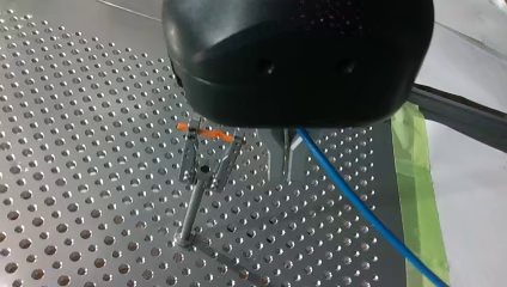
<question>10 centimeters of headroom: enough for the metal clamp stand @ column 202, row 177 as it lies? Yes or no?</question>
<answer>no</answer>
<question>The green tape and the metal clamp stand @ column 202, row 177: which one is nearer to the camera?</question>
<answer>metal clamp stand</answer>
